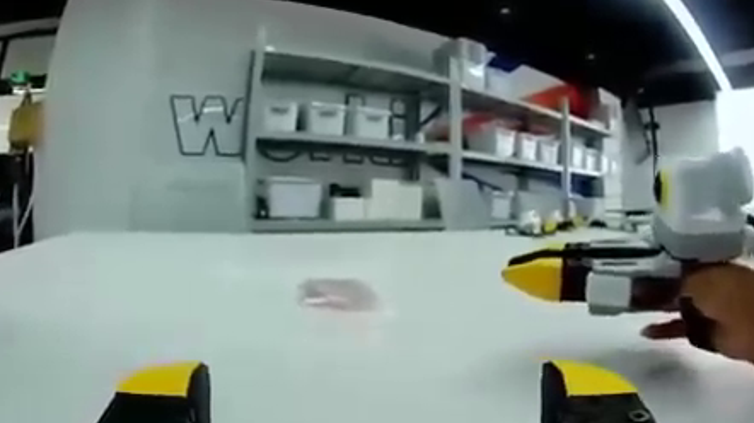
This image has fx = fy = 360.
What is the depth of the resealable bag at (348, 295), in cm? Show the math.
Real span ~ 9.7 cm
Edges: (297, 295), (377, 295)
Apparent span = 377 - 297 = 80 px
Depth = focal length * real span / apparent span = 360 * 9.7 / 80 = 43.6 cm
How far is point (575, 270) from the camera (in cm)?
21.3
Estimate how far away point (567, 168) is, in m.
3.501
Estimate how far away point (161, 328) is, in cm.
26.9
